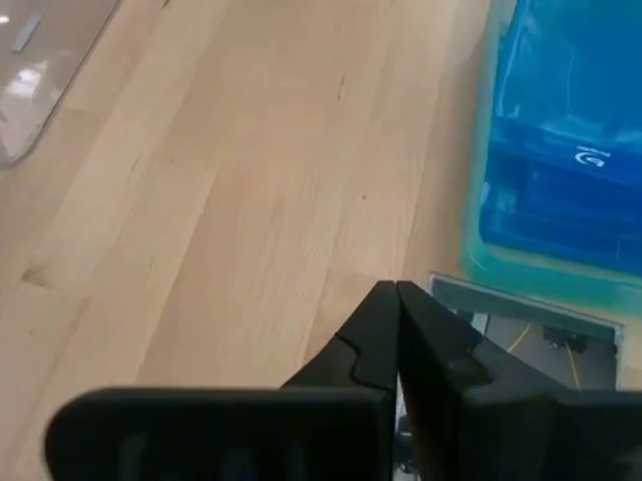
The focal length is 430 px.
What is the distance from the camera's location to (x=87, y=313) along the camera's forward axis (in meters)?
0.27

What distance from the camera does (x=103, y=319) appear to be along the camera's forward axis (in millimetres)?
268

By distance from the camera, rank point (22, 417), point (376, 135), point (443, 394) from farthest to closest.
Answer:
point (376, 135) → point (22, 417) → point (443, 394)

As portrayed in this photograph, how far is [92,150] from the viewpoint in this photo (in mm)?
313

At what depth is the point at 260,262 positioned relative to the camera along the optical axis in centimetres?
27.9

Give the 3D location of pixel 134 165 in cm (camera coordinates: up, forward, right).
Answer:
(5.3, 30.7, -12.9)

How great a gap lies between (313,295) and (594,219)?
19.0cm

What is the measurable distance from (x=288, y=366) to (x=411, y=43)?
0.27 metres

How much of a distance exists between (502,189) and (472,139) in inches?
1.87

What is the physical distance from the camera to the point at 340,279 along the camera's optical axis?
27.3cm

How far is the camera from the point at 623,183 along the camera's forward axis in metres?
0.26

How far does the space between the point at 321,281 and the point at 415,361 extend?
0.19 metres

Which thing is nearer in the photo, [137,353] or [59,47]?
[137,353]

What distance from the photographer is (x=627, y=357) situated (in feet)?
0.82

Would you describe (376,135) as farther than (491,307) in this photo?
Yes

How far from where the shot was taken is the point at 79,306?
272 mm

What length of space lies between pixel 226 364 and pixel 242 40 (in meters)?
0.25

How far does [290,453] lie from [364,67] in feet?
1.11

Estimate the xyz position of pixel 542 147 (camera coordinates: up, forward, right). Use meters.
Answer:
(0.059, 0.263, 0.140)

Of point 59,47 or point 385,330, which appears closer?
point 385,330

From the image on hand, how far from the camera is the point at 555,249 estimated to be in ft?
0.89

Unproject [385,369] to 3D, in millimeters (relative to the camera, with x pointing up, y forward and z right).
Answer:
(-19, 64, 10)

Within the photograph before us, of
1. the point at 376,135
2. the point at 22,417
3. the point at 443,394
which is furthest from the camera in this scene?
the point at 376,135
